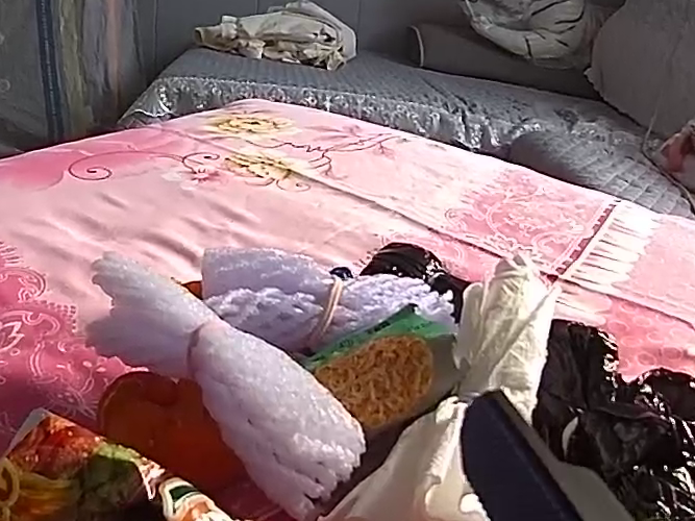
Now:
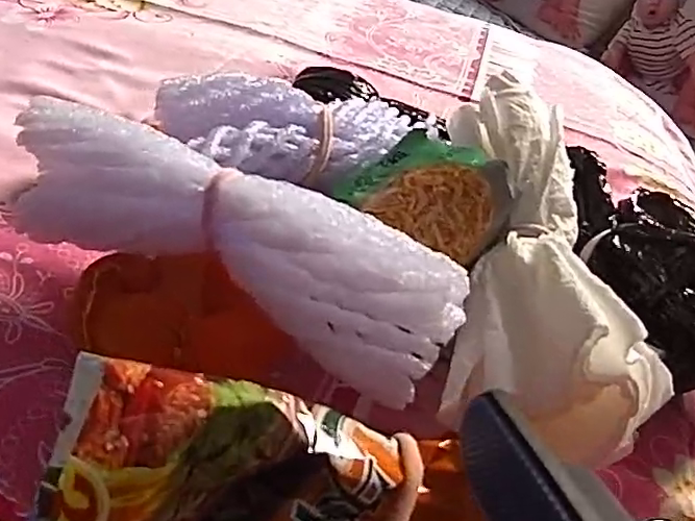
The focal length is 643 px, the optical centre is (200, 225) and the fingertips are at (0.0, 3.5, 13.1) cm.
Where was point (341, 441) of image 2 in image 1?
[179, 504]
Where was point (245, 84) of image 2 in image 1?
[269, 258]
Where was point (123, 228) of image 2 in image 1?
[143, 354]
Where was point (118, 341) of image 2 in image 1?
[119, 429]
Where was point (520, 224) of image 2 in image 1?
[464, 391]
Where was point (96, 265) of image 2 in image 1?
[124, 376]
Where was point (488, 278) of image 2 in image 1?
[411, 433]
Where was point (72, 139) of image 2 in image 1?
[122, 285]
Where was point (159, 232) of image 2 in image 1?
[164, 361]
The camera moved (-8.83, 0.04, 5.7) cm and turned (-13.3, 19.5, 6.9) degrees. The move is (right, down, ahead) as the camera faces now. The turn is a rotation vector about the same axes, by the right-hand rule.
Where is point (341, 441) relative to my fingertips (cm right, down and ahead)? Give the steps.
Match in image 1: (179, 504)
Lens distortion: large, but it mostly cancels out here
Without the rotation = (179, 504) rotated by (13.3, -19.5, -6.9) degrees = (-16, 364)
Shift in x = -16 − 341 = -357 px
Pixels from centre = -16 − 200 = -216 px
Depth = (focal length × move right − pixels from centre × move ahead) / shift = (643 × (-8.83) − (-216) × 5.7) / (-357) = (-5677.69 − (-1231.2)) / (-357) = -4446.49 / (-357) = 12.5 cm
Right of the camera ≈ 2.9 cm
Down from the camera ≈ 4.4 cm
Offset = (right, down, depth) − fingertips = (2.9, 4.4, 12.5) − (0.0, 3.5, 13.1) = (2.9, 0.9, -0.6) cm
Is that point where the fingertips would close? maybe
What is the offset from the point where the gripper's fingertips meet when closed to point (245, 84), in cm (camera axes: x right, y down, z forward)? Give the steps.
Match in image 1: (269, 258)
Lens distortion: small
Without the rotation = (269, 258) rotated by (13.3, -19.5, -6.9) degrees = (40, 110)
Shift in x = 40 − 245 = -205 px
Pixels from centre = 40 − 200 = -160 px
Depth = (focal length × move right − pixels from centre × move ahead) / shift = (643 × (-8.83) − (-160) × 5.7) / (-205) = (-5677.69 − (-912)) / (-205) = -4765.69 / (-205) = 23.2 cm
Right of the camera = (x − centre x) × depth / focal length = (245 − 200) × 23.2 / 643 = 1.6 cm
Down from the camera = (y − centre y) × depth / focal length = (84 − 225) × 23.2 / 643 = -5.1 cm
Offset = (right, down, depth) − fingertips = (1.6, -5.1, 23.2) − (0.0, 3.5, 13.1) = (1.6, -8.6, 10.1) cm
Is that point where the fingertips would close? no
